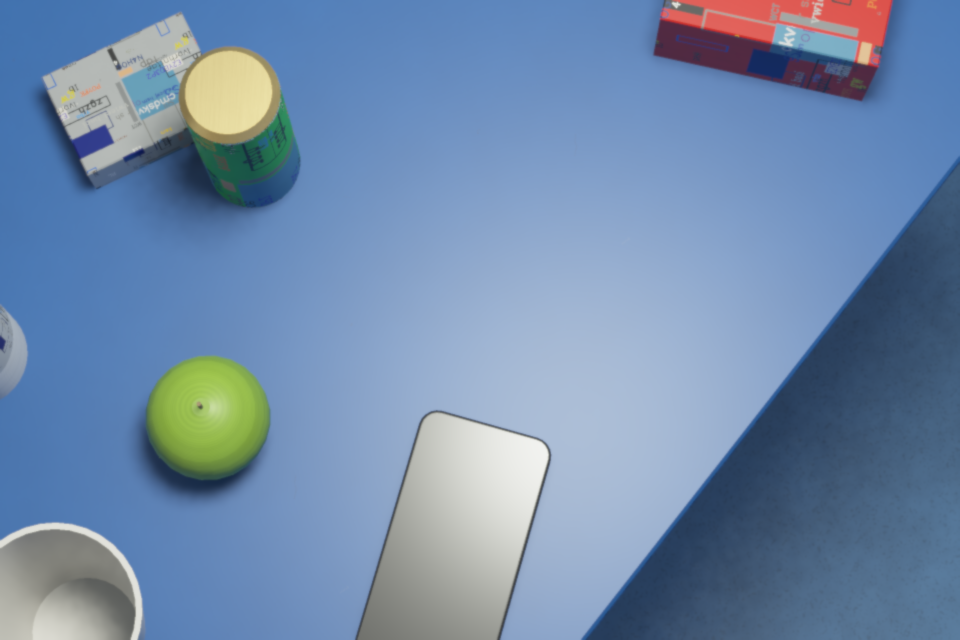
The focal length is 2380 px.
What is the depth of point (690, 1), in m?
1.31
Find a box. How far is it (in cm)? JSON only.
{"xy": [126, 100], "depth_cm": 133.8}
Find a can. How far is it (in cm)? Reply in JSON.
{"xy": [240, 126], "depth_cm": 122.6}
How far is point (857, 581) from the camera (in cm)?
204.3
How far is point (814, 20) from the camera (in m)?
1.31
